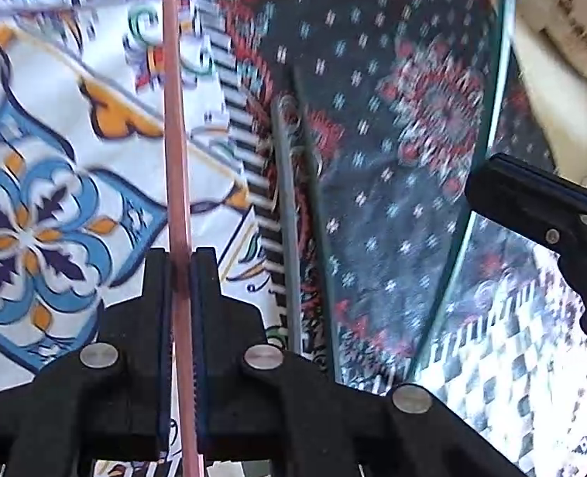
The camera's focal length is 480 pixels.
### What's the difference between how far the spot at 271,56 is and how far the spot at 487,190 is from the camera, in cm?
6.3 cm

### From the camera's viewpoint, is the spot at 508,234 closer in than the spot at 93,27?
no

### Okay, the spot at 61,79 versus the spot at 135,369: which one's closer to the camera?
the spot at 135,369

